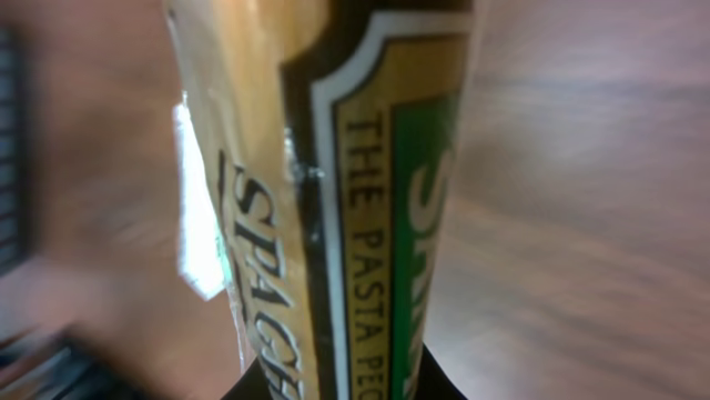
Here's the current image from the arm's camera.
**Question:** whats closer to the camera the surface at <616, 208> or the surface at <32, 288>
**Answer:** surface at <616, 208>

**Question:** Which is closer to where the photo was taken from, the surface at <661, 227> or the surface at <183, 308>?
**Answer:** surface at <661, 227>

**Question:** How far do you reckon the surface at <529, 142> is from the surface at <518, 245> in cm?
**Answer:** 7.7

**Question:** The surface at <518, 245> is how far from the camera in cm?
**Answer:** 27.5

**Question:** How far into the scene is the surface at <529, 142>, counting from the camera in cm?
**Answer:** 26.3

